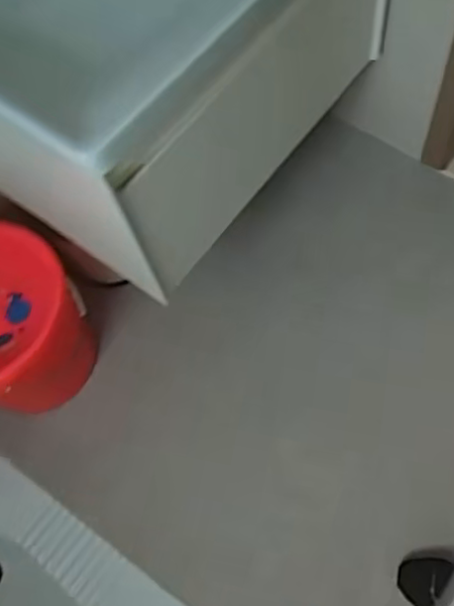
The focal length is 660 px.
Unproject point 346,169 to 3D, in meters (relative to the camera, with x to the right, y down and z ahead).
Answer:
(0.299, -0.333, 1.593)

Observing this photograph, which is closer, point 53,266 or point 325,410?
point 53,266

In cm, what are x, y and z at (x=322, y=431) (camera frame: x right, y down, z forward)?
(23.1, 30.0, 155.4)

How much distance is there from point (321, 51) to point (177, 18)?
0.360 meters

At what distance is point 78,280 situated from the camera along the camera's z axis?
158.4cm

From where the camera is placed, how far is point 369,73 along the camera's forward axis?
1.507 m

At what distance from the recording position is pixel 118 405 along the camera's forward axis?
156.0cm

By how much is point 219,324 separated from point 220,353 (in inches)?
2.67

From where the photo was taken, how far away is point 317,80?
1.384m

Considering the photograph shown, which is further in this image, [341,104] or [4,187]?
[341,104]

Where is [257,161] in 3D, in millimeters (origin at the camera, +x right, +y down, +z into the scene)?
(71, -313, 1435)

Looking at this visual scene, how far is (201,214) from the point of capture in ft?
4.654

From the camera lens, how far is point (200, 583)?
1426 mm

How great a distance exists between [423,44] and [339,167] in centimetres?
34.9

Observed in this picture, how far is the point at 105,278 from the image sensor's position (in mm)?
1586

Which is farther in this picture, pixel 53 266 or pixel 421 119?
pixel 421 119

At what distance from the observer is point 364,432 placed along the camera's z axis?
1.544 metres

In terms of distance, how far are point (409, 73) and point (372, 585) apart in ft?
3.815

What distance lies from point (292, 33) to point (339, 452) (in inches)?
36.46

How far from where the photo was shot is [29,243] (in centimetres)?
136.1

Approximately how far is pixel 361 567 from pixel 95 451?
632 mm
